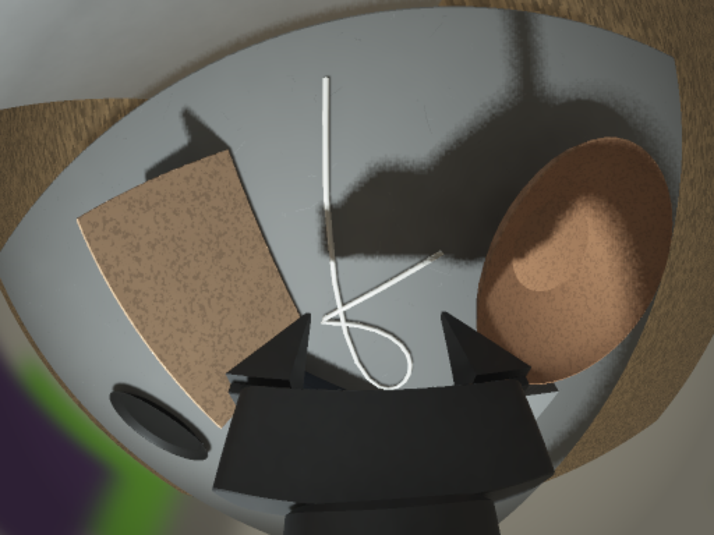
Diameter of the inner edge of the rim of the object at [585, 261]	173 millimeters
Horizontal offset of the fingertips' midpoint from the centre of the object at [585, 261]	140 millimeters
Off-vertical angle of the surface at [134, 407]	88°
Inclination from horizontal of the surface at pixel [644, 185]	56°
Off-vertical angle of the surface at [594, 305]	45°
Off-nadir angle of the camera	27°
